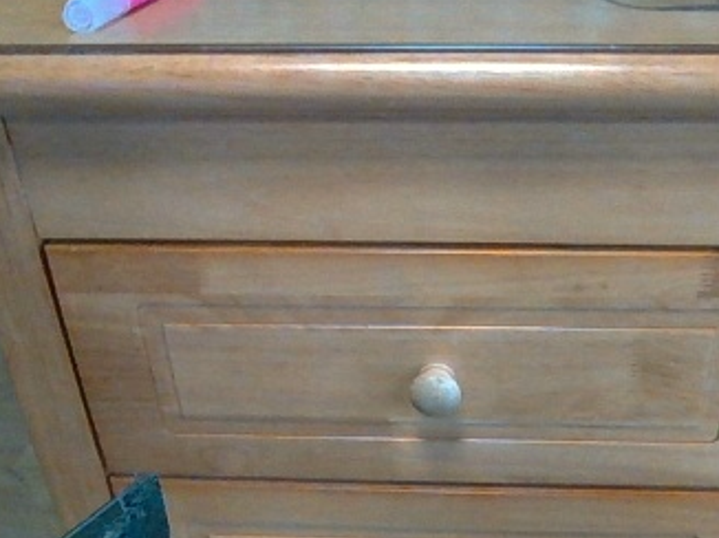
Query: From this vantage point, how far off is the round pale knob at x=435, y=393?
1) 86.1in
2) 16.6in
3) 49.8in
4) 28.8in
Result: 2
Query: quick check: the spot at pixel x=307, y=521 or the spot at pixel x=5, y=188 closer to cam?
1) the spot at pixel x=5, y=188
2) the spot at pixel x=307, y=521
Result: 1
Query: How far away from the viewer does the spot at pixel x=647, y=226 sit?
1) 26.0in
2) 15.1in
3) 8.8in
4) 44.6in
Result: 2
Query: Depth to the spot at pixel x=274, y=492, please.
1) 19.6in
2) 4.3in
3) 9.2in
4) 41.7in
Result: 1
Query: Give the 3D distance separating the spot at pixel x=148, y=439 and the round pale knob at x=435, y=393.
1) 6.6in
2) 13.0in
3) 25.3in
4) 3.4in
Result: 1
